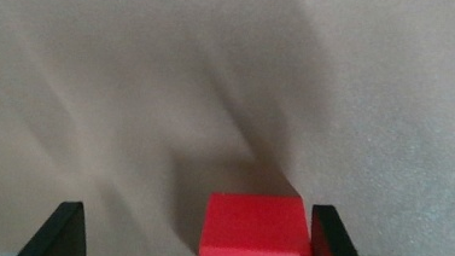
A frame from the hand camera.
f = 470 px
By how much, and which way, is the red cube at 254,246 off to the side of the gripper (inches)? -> right by 0.7
